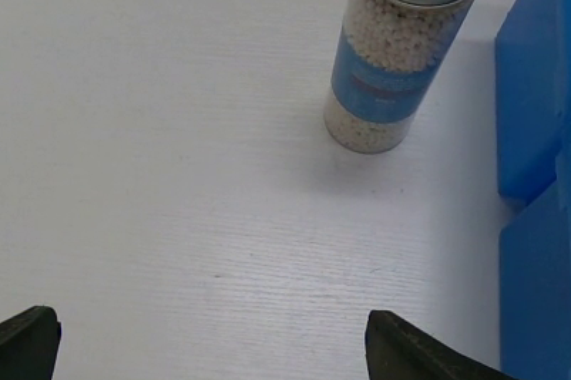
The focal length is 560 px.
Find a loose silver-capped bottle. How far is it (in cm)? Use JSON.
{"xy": [406, 33], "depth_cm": 26.4}
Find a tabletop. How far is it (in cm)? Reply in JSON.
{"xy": [111, 168], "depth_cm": 38.0}
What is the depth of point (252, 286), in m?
0.350
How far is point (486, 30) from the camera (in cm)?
40.2
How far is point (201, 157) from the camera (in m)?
0.380
